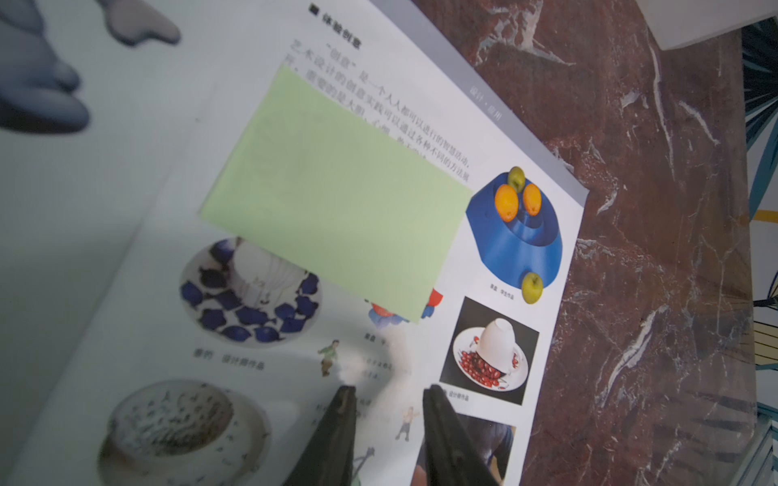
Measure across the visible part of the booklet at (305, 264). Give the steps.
Real size ≈ 18.8 cm
Edge pixels: (141, 225), (554, 323)
Size in pixels = √((554 - 141)² + (323 - 225)²) = 424 px
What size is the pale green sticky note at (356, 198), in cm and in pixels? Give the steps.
Real size ≈ 8.7 cm
Edge pixels: (239, 140), (450, 245)
Size in pixels = √((450 - 239)² + (245 - 140)²) = 236 px
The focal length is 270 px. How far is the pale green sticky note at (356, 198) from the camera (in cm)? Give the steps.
Depth = focal length × real size / size in pixels = 270 × 8.7 / 236 = 10.0 cm
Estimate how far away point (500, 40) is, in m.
0.143
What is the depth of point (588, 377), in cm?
17.7
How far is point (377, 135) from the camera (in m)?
0.105
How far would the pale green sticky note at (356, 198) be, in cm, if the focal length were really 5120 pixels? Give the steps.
Depth = focal length × real size / size in pixels = 5120 × 8.7 / 236 = 188.7 cm
